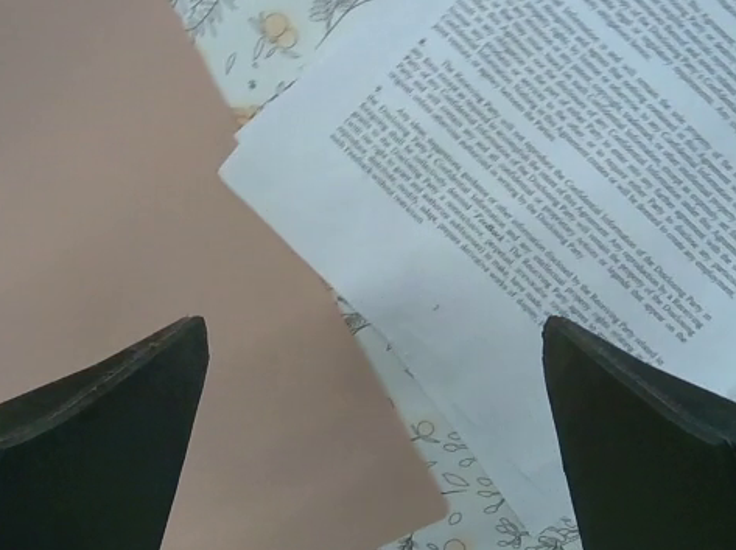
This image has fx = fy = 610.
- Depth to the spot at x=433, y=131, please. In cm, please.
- Approximately 24.6 cm.
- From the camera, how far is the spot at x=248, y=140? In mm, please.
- Approximately 255 mm.
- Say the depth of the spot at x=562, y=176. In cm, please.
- Approximately 24.2 cm.
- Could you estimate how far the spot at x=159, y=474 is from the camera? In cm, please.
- Approximately 12.0 cm.
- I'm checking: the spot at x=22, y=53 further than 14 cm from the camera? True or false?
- True.
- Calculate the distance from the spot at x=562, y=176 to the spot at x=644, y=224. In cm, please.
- Approximately 3.8 cm.
